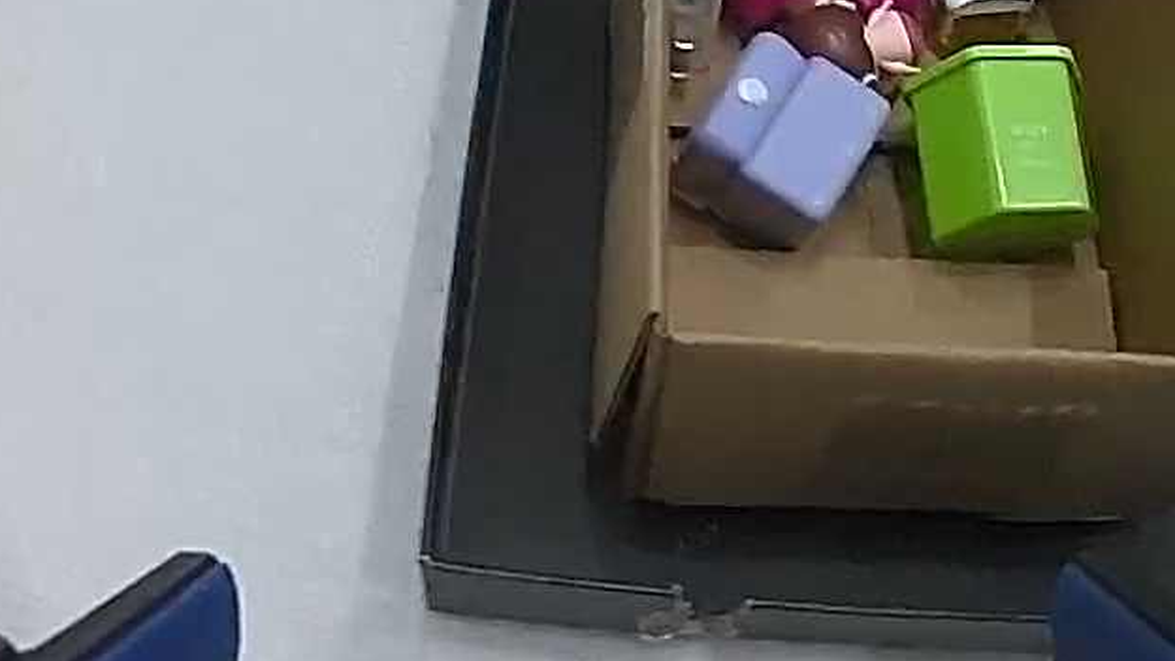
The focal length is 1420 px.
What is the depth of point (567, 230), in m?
0.414
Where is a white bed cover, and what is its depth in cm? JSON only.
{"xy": [0, 243], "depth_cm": 39.0}
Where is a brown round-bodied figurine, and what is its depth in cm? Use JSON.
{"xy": [827, 21], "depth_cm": 41.2}
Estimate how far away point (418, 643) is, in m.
0.352
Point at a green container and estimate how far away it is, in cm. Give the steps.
Position in the image: (1004, 183)
Endpoints: (919, 162), (1081, 141)
Apparent span = √((1081 - 919)² + (162 - 141)²) = 163 px
True span ≈ 4.6 cm
Distance from the camera = focal length · true span / apparent span = 1420 · 4.6 / 163 = 40.1 cm
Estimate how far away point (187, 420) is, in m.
0.370
